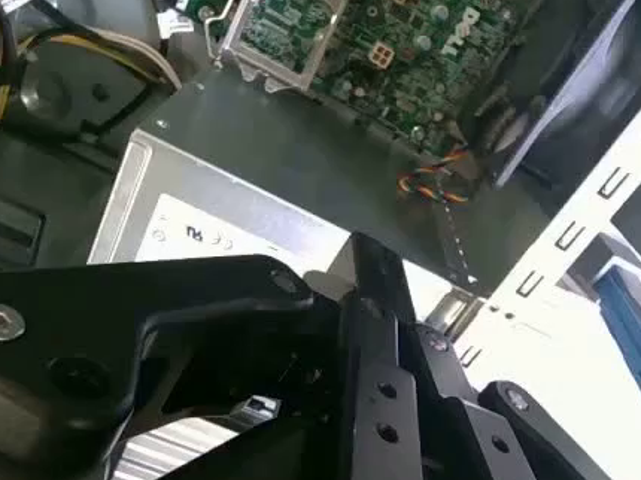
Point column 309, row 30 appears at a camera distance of 0.324 m.
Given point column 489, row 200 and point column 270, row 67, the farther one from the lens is point column 270, row 67.
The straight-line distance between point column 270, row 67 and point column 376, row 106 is 0.066 m.
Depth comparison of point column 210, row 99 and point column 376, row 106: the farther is point column 376, row 106.
